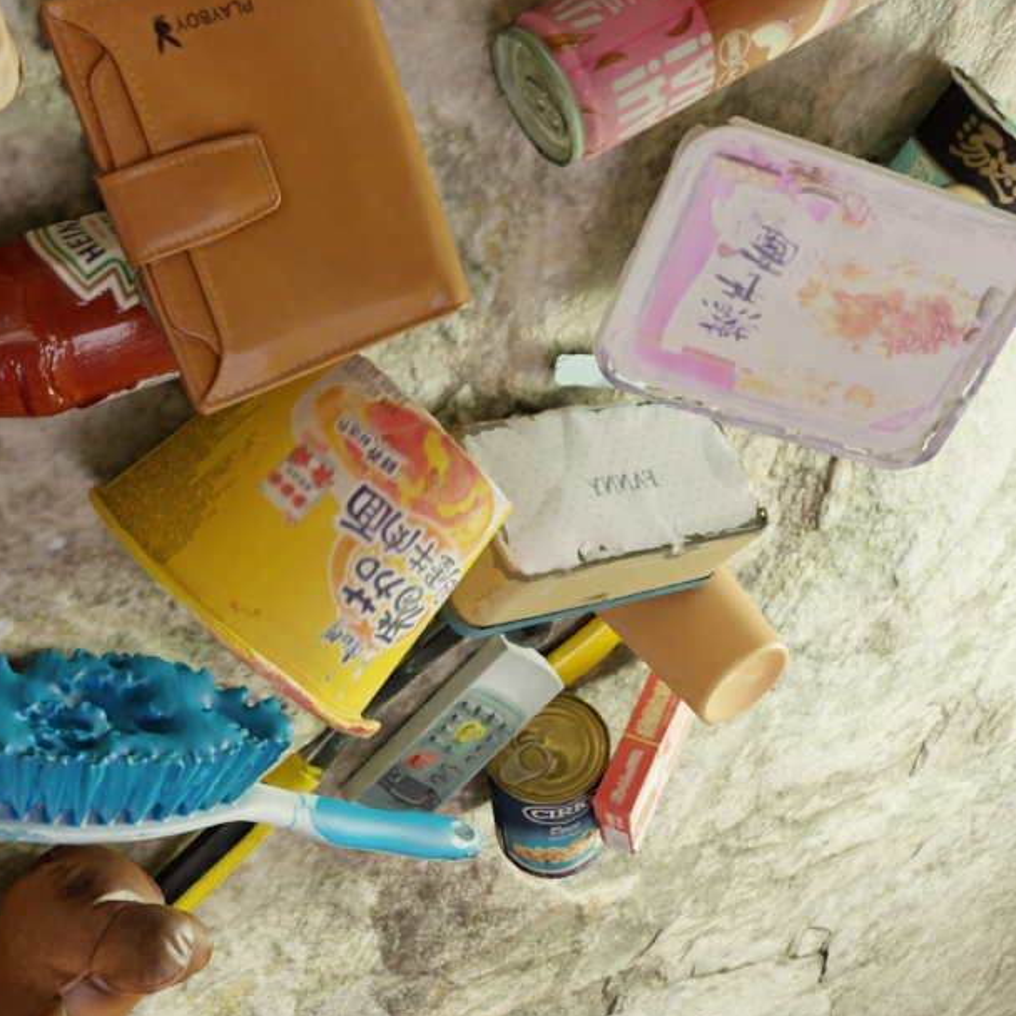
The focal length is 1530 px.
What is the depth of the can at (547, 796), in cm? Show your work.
Edge pixels: (561, 693), (549, 878)
True size ~ 11.4 cm
Apparent size = sqrt((561 - 549)**2 + (878 - 693)**2) = 185 px
Distance = focal length * true size / apparent size = 1530 * 11.4 / 185 = 94.3 cm
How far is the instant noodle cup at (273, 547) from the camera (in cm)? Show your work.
Edge pixels: (110, 479), (375, 730)
True size ~ 14.2 cm
Apparent size = sqrt((375 - 110)**2 + (730 - 479)**2) = 365 px
Distance = focal length * true size / apparent size = 1530 * 14.2 / 365 = 59.5 cm
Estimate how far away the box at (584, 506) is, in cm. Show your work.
Edge pixels: (455, 589), (767, 526)
True size ~ 15.1 cm
Apparent size = sqrt((767 - 455)**2 + (589 - 526)**2) = 318 px
Distance = focal length * true size / apparent size = 1530 * 15.1 / 318 = 72.7 cm
